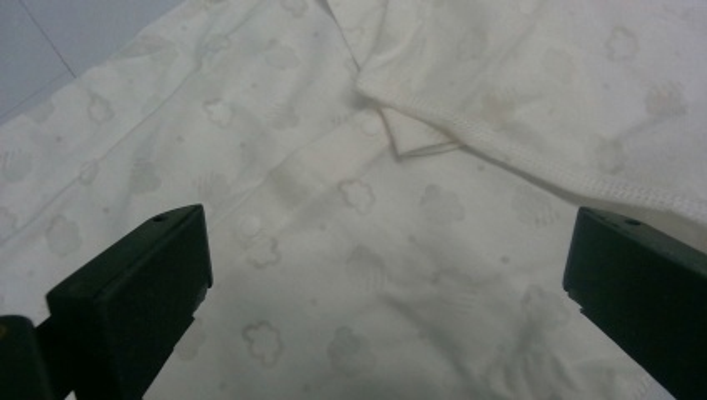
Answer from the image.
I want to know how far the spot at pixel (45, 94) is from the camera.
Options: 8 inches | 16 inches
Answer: 8 inches
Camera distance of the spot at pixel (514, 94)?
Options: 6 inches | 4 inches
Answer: 6 inches
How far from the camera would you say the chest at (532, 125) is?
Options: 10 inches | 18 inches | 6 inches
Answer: 6 inches
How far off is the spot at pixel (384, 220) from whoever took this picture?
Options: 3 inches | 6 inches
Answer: 6 inches
